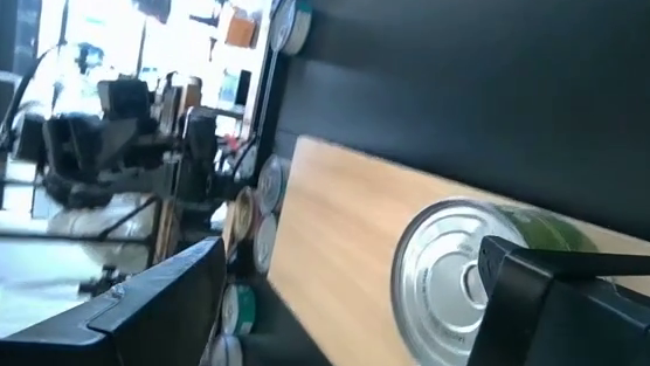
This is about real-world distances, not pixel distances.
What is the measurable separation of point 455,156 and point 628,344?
0.899 ft

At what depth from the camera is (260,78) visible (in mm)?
729

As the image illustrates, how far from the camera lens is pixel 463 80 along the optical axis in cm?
32.7

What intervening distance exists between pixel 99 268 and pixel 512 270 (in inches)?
100.09

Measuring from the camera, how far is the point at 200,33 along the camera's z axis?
12.625 ft

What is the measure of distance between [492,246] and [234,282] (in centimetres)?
70.0

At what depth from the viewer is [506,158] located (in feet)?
0.93

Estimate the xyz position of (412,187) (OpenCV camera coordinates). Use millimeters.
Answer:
(70, 4, 306)

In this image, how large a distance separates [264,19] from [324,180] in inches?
17.40

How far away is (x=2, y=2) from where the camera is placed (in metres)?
3.19

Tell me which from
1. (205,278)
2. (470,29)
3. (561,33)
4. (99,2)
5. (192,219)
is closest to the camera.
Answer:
(205,278)

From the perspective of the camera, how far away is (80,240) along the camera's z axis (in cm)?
182.0

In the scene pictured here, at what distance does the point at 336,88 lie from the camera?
1.673 ft

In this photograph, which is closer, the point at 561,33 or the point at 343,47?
the point at 561,33

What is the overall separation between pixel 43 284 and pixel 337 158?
149.20 inches

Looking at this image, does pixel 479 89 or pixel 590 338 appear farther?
pixel 479 89

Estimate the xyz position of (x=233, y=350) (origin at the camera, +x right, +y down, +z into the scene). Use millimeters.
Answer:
(-164, 299, 669)

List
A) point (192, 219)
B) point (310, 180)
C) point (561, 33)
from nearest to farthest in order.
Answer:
point (561, 33) → point (310, 180) → point (192, 219)

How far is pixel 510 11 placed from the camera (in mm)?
296

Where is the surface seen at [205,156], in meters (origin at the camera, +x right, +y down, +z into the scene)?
(-0.145, -0.032, 0.461)

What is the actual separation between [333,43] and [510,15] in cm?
27.7

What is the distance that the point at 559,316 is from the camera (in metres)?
0.08

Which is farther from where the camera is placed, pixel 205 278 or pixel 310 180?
pixel 310 180
